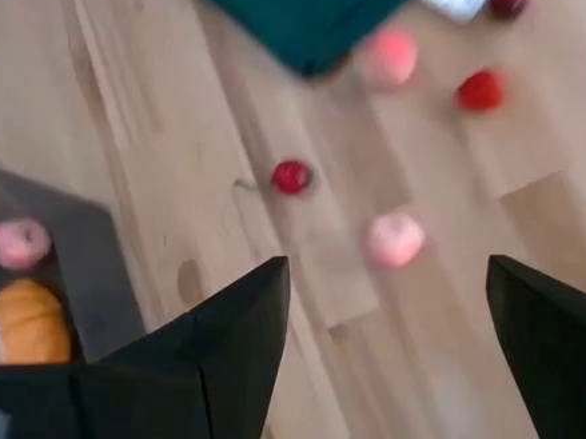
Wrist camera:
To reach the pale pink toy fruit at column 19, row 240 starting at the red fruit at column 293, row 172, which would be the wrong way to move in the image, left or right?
Right
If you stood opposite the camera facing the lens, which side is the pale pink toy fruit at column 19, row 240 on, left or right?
Right
